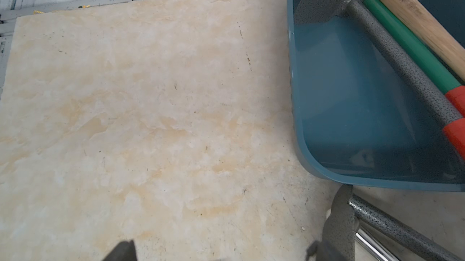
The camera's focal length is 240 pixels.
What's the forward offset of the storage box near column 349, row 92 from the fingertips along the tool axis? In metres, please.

0.269 m

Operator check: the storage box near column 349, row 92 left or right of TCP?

right

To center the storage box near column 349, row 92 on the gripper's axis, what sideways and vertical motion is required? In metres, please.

right 0.196 m, down 0.049 m

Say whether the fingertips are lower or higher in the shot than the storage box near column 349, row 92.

lower

